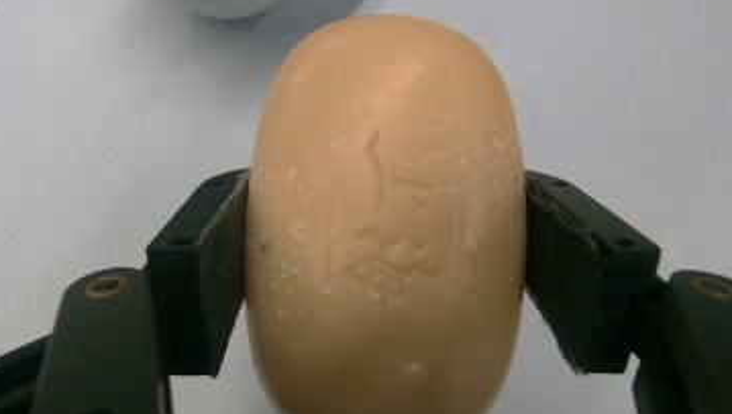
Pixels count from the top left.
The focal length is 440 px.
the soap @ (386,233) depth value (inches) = 3.0
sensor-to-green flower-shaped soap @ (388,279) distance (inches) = Can't see any green flower-shaped soap.
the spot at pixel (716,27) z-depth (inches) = 8.2
